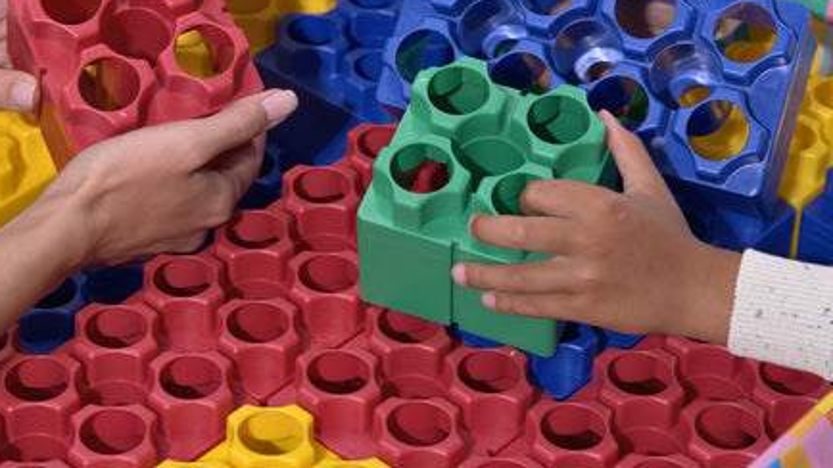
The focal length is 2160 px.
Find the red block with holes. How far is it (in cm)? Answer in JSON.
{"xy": [127, 41], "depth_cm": 89.5}
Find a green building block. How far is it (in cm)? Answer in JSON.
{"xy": [461, 181], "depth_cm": 79.9}
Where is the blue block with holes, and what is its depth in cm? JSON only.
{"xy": [617, 52], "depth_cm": 87.6}
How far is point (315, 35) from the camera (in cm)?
99.5
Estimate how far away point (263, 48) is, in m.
0.981
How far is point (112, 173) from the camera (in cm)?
83.6
